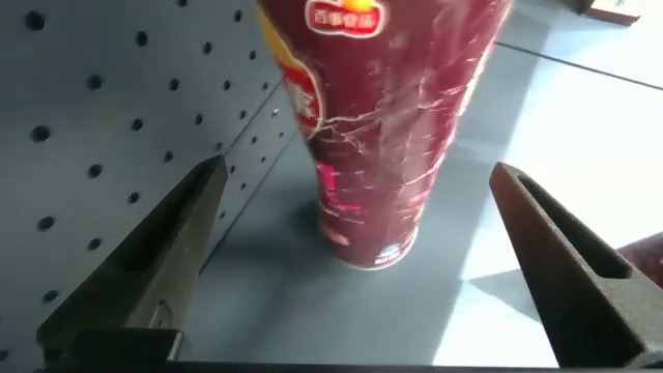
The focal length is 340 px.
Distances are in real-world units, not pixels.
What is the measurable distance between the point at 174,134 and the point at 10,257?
0.077 meters

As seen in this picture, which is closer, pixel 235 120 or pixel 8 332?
pixel 8 332

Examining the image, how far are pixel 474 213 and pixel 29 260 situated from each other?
23.5cm

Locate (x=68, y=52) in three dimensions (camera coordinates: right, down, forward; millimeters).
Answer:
(-86, -44, 108)

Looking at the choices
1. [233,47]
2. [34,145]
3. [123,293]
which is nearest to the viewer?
[123,293]

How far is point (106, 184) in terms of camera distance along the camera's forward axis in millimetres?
139

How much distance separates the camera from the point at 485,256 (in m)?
0.219

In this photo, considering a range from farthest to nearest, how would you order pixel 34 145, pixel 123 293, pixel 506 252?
1. pixel 506 252
2. pixel 34 145
3. pixel 123 293

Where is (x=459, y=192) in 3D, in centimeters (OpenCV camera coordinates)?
(8.9, 0.2, 24.1)

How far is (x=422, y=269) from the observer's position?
0.218 m

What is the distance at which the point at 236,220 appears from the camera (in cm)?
24.2

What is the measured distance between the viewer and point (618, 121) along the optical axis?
0.260m

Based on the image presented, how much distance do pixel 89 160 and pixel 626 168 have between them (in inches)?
12.69

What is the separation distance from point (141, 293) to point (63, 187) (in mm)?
83

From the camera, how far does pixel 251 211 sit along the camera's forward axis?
0.244 meters

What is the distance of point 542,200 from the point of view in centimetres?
9.8

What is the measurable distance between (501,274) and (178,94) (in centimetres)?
21.0

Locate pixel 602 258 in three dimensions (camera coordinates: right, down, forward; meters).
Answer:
(0.065, 0.017, 0.081)

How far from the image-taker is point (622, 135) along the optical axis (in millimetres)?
254

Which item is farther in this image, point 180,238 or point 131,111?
point 131,111

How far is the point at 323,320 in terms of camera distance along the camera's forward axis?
8.20 inches

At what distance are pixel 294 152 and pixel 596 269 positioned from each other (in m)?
0.213
